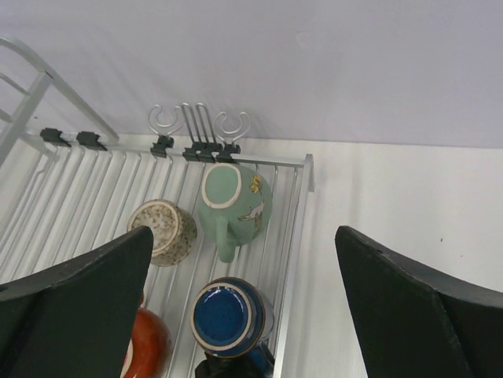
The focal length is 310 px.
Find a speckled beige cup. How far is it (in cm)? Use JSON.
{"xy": [171, 224], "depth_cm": 33.0}
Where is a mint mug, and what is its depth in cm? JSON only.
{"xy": [234, 204], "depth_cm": 30.3}
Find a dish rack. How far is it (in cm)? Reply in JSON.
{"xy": [74, 188], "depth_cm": 47.2}
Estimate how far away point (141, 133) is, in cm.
48.6
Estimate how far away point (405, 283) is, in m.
0.084
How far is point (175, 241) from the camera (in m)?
0.323
